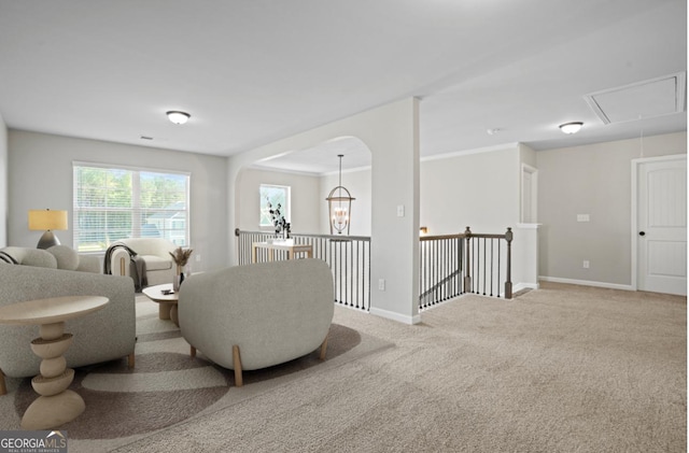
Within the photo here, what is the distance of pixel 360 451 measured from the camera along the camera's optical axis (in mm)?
1632

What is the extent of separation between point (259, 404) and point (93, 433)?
0.80 meters

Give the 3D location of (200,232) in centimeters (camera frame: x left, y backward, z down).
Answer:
(275, -682, 12)

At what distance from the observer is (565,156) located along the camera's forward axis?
241 inches

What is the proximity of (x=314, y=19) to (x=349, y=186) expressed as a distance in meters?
6.63

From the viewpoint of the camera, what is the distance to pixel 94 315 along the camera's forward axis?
7.68ft

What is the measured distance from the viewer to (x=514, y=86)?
3.42 m

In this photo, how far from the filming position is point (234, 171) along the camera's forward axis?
6.96 meters

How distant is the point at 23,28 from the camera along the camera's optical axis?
7.73 ft

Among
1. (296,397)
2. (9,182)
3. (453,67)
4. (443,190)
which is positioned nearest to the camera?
(296,397)

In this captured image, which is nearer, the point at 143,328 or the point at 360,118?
the point at 143,328

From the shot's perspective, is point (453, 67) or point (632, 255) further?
point (632, 255)

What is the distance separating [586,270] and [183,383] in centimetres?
626

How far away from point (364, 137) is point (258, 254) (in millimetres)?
3328

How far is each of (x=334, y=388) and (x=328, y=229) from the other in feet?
24.1

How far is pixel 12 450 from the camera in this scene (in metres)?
1.65

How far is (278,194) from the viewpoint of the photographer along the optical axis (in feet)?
28.9

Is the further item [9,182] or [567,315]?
[9,182]

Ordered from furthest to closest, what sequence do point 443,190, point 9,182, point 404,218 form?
1. point 443,190
2. point 9,182
3. point 404,218

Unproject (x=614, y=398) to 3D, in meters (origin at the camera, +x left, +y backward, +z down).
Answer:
(-1.62, -2.14, 1.03)

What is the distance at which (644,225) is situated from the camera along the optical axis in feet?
17.7

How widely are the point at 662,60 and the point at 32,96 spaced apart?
581cm

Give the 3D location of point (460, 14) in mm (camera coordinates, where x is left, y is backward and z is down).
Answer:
(-717, -2205, -1314)
